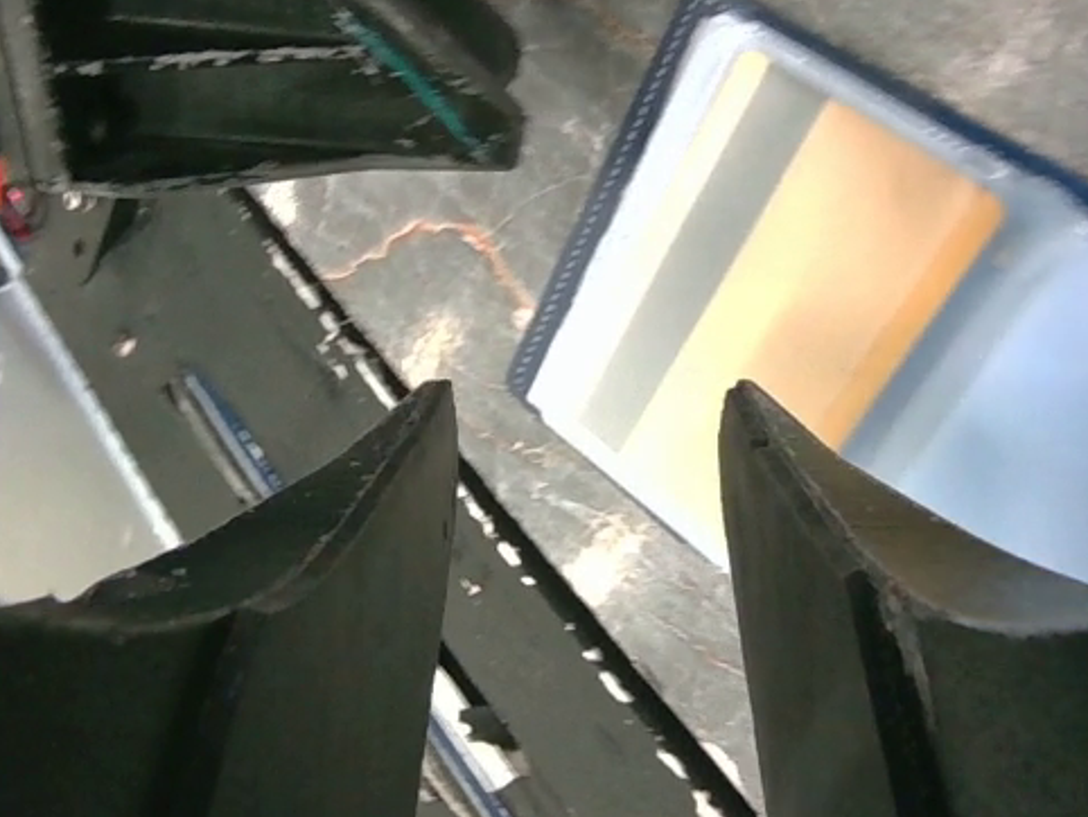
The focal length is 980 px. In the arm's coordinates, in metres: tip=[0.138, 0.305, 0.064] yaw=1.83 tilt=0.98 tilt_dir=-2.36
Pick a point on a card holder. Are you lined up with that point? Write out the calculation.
Card holder: at (831, 251)
Going straight down, the gripper lands at: (736, 360)
Error right in the picture ≈ 0.019 m
Error up in the picture ≈ 0.021 m
Picture right, in the arm's axes = (cos(yaw), sin(yaw)) = (cos(1.83), sin(1.83)) = (-0.256, 0.967)
Picture up, in the arm's axes = (-sin(yaw), cos(yaw)) = (-0.967, -0.256)
Move = error right × picture right + error up × picture up = 0.019 × (-0.256, 0.967) + 0.021 × (-0.967, -0.256) = (-0.025, 0.013) m
Goal = tip + move = (0.138, 0.305) + (-0.025, 0.013) = (0.113, 0.318) m
Distance to move = √((-0.025)² + 0.013²) = 0.028 m
Lined up (within 0.02 m)? 0.028 ≥ 0.02, so no
